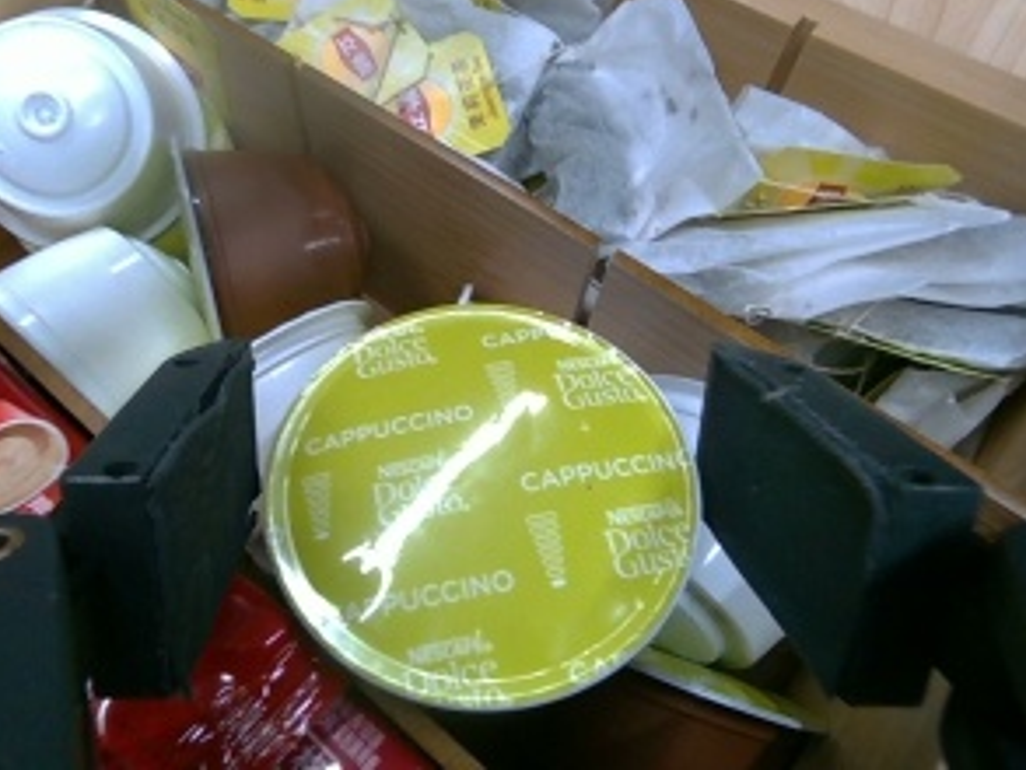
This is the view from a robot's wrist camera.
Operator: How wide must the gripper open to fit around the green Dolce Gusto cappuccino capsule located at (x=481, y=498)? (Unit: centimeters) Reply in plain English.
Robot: The estimated width of the green Dolce Gusto cappuccino capsule located at (x=481, y=498) is 5.1 cm.
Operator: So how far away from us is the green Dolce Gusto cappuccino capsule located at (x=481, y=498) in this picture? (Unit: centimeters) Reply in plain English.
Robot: Along the camera's viewing axis, the green Dolce Gusto cappuccino capsule located at (x=481, y=498) is 9.1 cm out.
